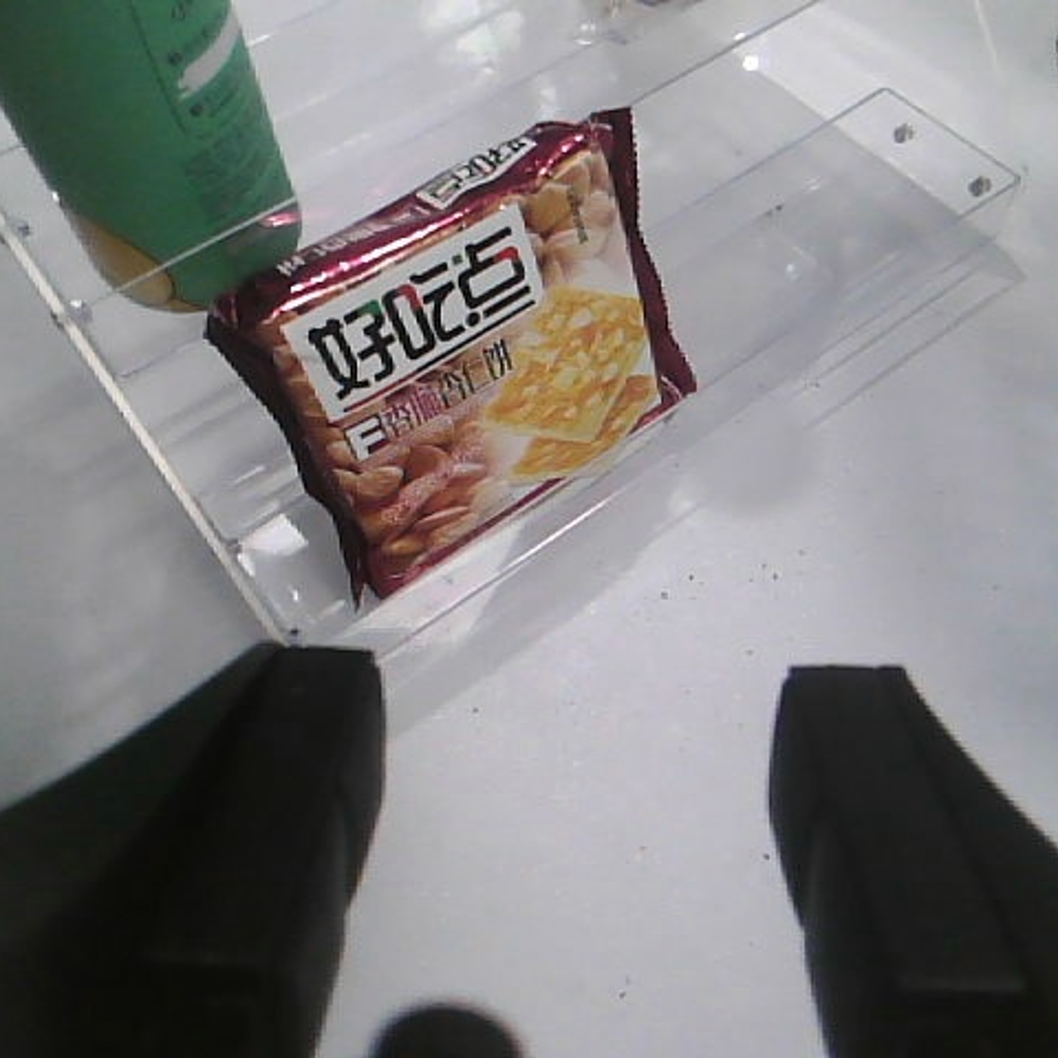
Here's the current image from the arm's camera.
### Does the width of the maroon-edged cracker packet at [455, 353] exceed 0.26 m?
No.

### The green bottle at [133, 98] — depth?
0.272 m.

